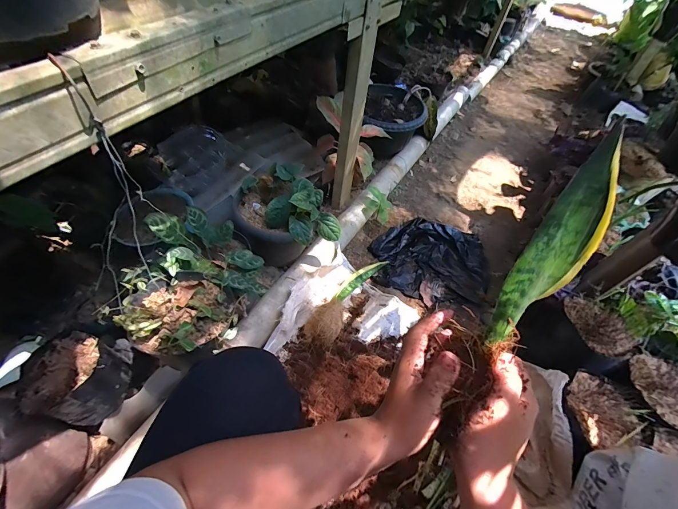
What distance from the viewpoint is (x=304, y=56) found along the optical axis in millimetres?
1466

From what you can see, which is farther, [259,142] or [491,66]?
[491,66]

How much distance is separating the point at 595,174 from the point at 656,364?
2.856 feet

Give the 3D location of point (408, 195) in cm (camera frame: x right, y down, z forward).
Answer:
(29.1, -24.6, 136.7)

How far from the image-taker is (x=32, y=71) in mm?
297

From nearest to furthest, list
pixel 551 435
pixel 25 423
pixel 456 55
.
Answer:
pixel 25 423 → pixel 551 435 → pixel 456 55

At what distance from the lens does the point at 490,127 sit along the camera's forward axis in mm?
1914

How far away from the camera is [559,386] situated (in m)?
0.655

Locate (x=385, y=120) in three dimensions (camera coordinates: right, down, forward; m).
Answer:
(0.184, -0.528, 1.290)

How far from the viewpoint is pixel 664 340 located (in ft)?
3.469

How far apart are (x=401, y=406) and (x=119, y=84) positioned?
0.438 meters

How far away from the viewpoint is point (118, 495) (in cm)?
25.8

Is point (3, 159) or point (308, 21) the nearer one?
point (3, 159)

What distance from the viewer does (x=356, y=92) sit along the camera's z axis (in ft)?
2.772

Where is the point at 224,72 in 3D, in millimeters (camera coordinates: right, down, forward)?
(-163, -259, 465)

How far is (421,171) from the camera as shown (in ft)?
4.901

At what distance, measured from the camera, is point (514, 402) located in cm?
27.9

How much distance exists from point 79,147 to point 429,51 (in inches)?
100.45

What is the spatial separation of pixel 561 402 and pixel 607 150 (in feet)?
2.042

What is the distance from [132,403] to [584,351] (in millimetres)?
1038

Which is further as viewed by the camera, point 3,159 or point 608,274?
point 608,274

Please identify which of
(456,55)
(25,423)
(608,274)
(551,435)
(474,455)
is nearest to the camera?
(474,455)

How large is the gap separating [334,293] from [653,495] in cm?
74.9
